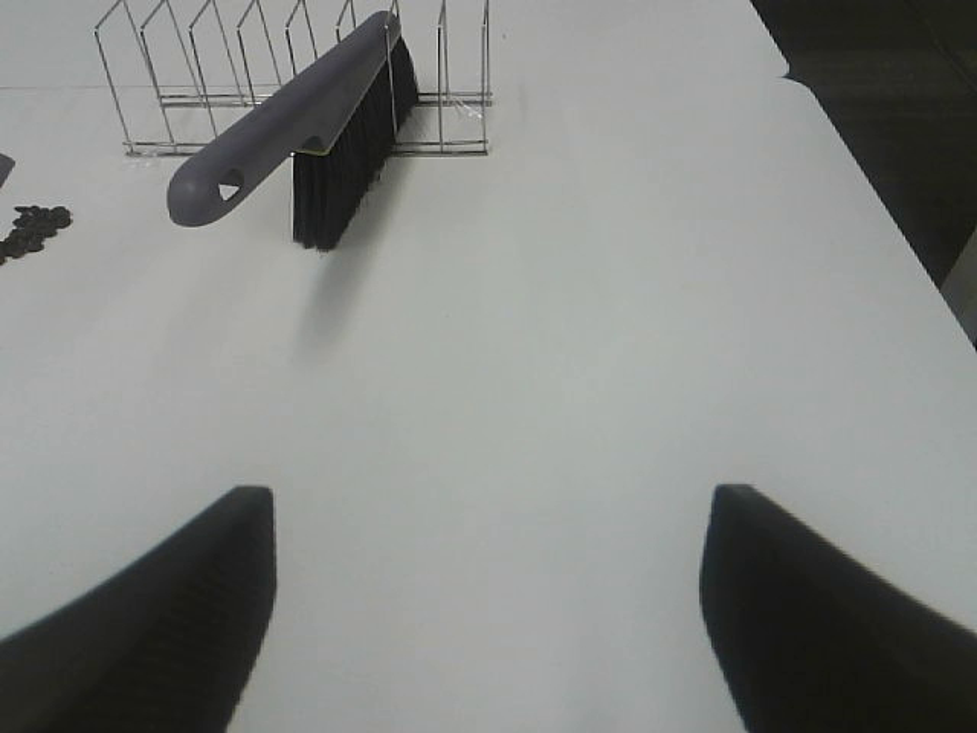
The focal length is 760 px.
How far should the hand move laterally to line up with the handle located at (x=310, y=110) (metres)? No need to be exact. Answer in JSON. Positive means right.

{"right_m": -0.10}

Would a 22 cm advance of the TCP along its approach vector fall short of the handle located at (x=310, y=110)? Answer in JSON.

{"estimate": true}

